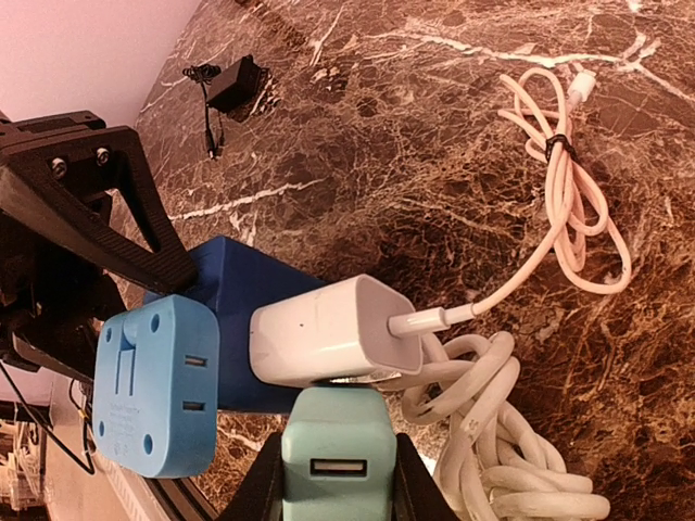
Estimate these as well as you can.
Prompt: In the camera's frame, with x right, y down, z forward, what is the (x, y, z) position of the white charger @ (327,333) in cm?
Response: [-0.3, 1.9, 9.9]

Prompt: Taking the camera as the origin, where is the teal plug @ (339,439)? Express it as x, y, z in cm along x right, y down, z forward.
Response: [0.0, 3.8, 7.5]

